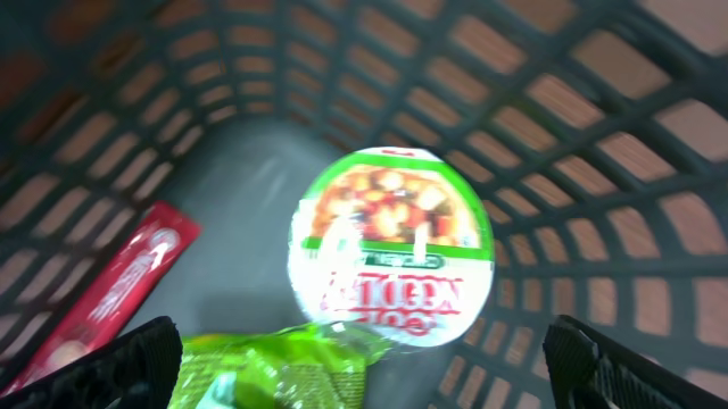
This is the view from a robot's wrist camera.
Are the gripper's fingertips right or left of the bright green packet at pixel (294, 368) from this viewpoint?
Right
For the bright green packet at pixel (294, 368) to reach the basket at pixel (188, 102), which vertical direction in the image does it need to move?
Up
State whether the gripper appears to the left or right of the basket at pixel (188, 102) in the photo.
Right
